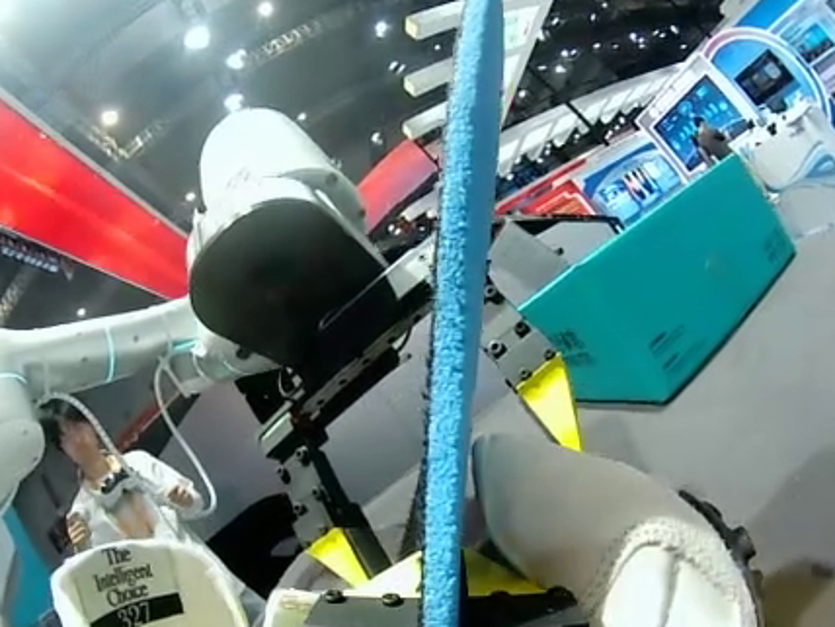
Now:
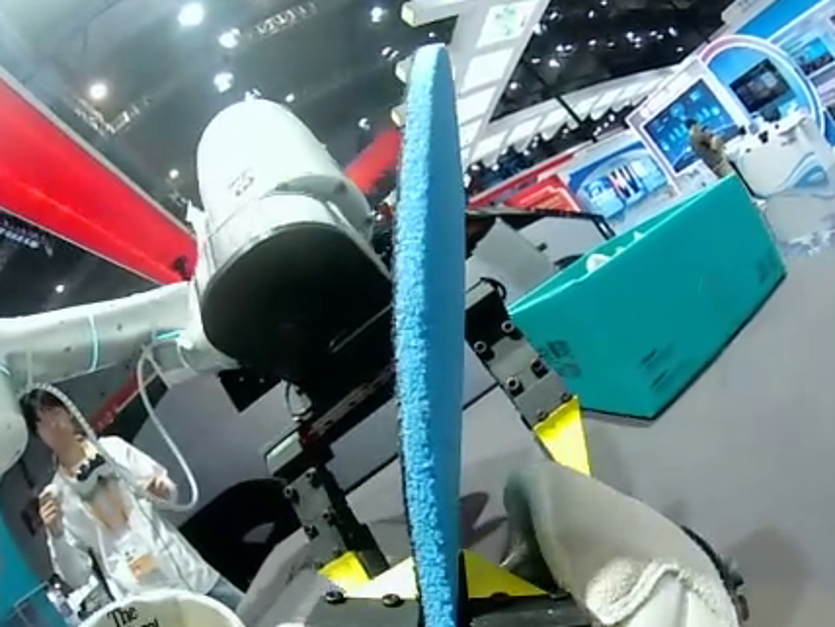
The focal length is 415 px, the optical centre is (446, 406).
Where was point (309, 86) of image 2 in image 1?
[319, 104]
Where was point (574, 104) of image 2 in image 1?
[583, 109]
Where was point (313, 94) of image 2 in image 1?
[323, 112]
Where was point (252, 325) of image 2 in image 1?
[238, 303]
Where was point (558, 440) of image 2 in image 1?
[547, 404]
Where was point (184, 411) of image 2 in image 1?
[208, 429]
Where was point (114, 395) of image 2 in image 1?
[139, 415]
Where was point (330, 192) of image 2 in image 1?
[321, 182]
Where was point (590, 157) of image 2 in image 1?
[603, 161]
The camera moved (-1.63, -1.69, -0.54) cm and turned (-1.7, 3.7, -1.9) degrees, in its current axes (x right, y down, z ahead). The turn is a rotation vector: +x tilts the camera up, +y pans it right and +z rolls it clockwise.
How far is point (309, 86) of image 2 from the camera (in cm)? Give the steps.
In image 1: (319, 104)
Lens distortion: too large to triangulate
Estimated depth ≈ 425.9 cm
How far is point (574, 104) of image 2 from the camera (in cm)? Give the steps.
In image 1: (583, 109)
Lens distortion: too large to triangulate
Estimated depth ≈ 596.0 cm
